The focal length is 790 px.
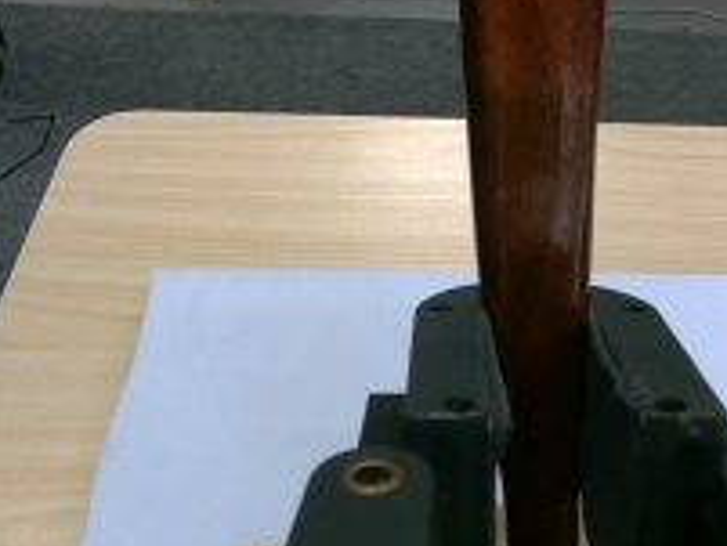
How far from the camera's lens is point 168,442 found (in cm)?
21.3

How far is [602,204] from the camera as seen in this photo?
0.286 m

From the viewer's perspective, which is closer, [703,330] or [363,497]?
[363,497]

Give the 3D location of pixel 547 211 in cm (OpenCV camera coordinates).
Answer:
(1.9, -0.6, 7.8)

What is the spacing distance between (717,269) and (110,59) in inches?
52.97

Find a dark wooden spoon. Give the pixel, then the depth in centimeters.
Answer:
(533,204), 7.8 centimeters

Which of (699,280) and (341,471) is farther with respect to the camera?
(699,280)

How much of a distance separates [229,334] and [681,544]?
7.02 inches

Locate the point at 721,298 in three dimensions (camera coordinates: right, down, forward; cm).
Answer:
(11.2, 0.8, 23.4)

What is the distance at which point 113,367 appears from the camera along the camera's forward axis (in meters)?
0.250

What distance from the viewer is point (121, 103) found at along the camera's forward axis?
1353mm

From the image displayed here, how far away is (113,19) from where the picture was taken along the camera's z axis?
4.967 feet

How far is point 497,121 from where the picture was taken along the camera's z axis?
0.253ft

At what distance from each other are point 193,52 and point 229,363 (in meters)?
1.307

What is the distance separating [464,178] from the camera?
304 mm

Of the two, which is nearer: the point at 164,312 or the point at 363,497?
the point at 363,497

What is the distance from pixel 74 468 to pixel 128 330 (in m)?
0.048

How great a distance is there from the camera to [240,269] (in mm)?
250
